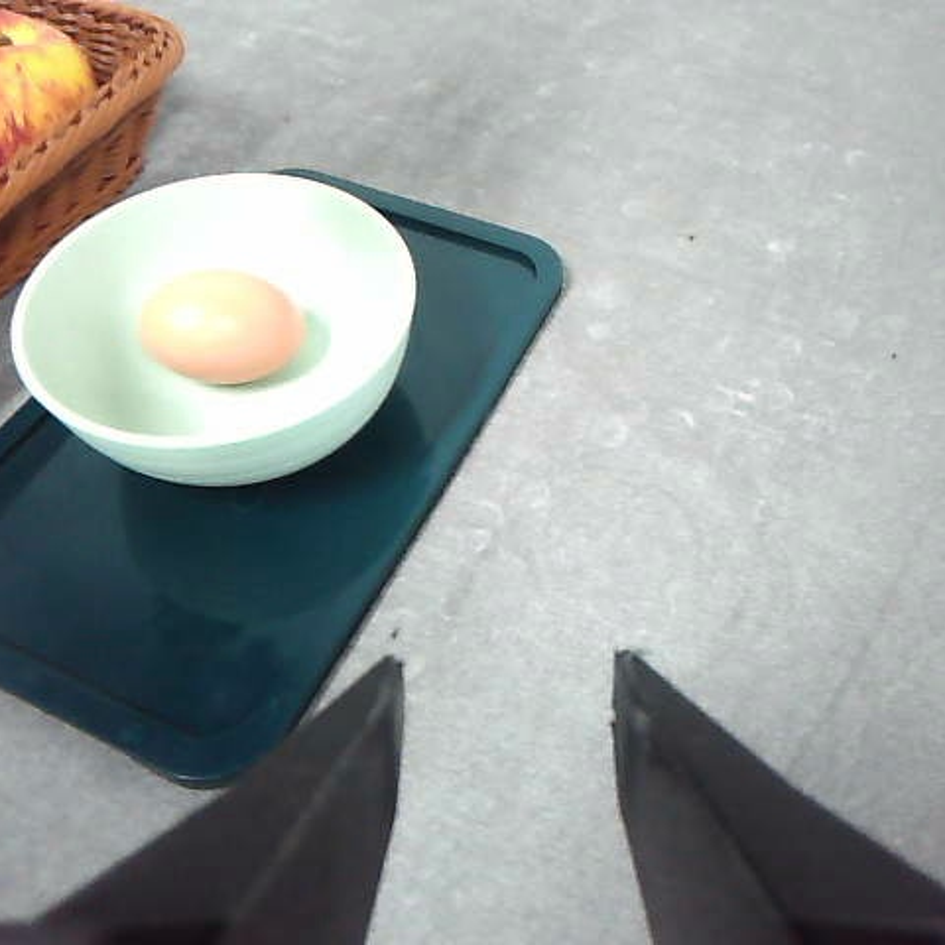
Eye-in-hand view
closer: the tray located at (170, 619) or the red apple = the tray
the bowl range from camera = 34.7 cm
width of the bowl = 12.7 cm
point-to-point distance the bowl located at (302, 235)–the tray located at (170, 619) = 15.3 cm
